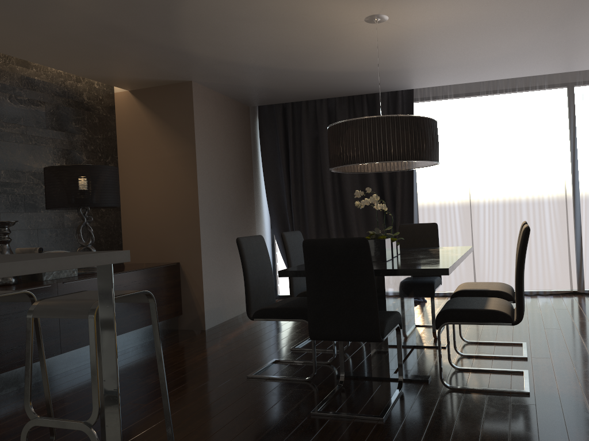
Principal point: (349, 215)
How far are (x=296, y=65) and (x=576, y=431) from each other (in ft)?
12.2

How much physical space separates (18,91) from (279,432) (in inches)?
146

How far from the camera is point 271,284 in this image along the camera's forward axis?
12.4 ft

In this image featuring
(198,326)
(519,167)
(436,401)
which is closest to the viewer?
(436,401)

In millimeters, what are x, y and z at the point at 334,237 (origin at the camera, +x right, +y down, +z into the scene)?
(-194, 272, 6245)

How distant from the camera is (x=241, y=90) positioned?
5530mm

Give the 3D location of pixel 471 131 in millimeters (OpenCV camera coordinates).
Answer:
(1485, -1028, 6163)

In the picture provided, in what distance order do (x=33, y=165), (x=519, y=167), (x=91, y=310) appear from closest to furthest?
(x=91, y=310), (x=33, y=165), (x=519, y=167)

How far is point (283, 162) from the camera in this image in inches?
256

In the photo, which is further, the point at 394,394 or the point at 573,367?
the point at 573,367

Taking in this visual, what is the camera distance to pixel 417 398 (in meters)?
2.93

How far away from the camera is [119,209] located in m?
5.35

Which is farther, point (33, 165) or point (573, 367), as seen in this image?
point (33, 165)

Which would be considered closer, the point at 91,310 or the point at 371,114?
the point at 91,310

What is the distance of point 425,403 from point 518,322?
70cm

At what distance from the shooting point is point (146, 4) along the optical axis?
10.7 feet

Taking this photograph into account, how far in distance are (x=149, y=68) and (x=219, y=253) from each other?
1973 millimetres

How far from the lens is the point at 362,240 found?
8.52 feet

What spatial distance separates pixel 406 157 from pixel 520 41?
1885mm

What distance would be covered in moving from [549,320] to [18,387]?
4.31 meters

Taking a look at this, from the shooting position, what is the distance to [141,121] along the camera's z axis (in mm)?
5256

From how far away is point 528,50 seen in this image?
15.2 ft

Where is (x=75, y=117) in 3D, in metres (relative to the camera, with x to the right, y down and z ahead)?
(-2.64, -0.94, 4.86)
